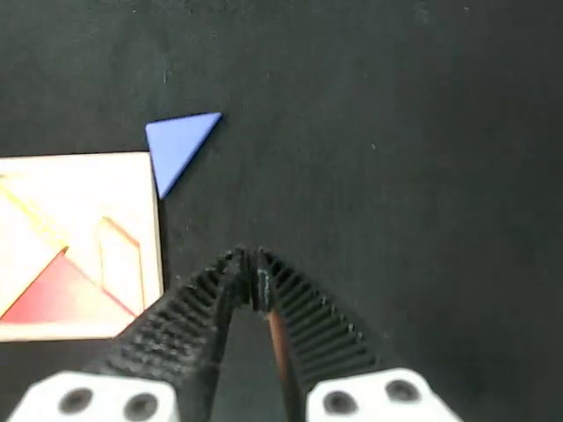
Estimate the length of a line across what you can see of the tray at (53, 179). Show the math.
Physical span ≈ 12.5 cm
Edge pixels: (76, 155), (82, 338)
Span in pixels = √((82 − 76)² + (338 − 155)²) = 183 px
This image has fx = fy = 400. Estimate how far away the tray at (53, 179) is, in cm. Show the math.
Depth = focal length × physical span / span in pixels = 400 × 12.5 / 183 = 27.3 cm
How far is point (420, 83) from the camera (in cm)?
25.5
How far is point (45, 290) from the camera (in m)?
0.270
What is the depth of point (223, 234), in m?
0.269
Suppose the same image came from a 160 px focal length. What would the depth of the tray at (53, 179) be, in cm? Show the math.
Depth = focal length × physical span / span in pixels = 160 × 12.5 / 183 = 10.9 cm
